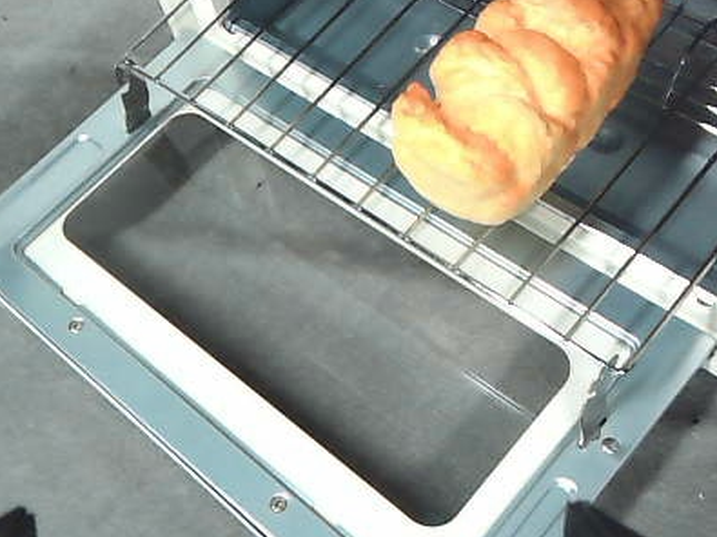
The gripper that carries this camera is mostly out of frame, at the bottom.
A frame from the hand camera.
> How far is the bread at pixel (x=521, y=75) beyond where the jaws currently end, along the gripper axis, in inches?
6.6
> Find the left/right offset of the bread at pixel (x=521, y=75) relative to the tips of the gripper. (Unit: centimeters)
7.0 right
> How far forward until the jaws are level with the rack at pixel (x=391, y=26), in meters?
0.358
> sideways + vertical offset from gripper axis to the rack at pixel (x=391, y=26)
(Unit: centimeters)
4.8 right, 6.7 up
